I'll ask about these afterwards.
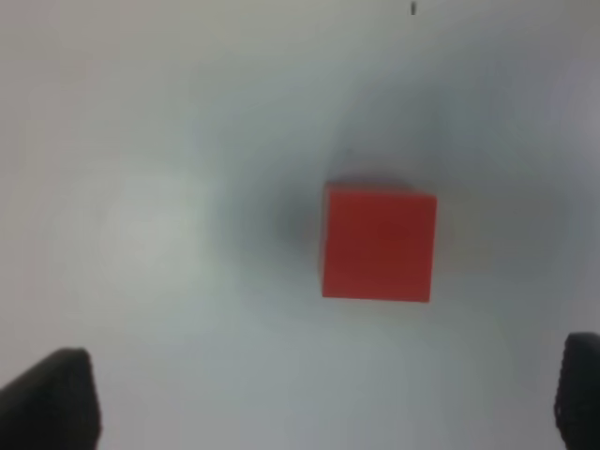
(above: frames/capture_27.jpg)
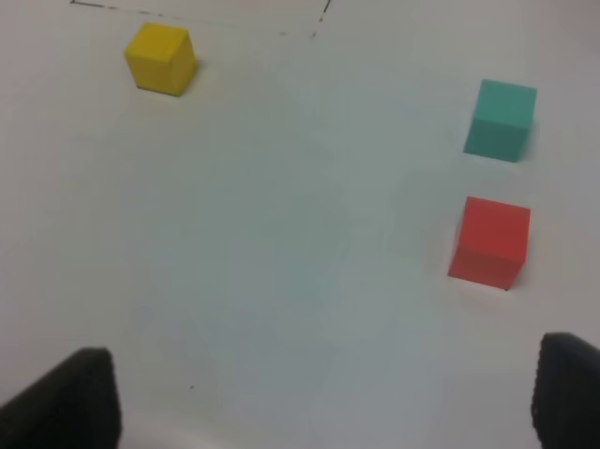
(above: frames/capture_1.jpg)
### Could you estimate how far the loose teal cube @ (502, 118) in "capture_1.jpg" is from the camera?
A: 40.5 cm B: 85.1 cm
A

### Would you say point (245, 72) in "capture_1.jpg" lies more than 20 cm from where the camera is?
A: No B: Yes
B

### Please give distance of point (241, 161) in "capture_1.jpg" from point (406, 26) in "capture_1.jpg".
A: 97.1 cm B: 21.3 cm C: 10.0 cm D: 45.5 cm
B

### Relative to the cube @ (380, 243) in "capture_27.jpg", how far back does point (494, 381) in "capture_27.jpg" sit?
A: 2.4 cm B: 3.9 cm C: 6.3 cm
B

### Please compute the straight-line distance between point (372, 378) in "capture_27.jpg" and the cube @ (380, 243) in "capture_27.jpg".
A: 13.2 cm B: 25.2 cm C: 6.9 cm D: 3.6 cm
C

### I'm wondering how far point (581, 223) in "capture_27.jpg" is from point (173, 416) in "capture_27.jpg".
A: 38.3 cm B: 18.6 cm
B

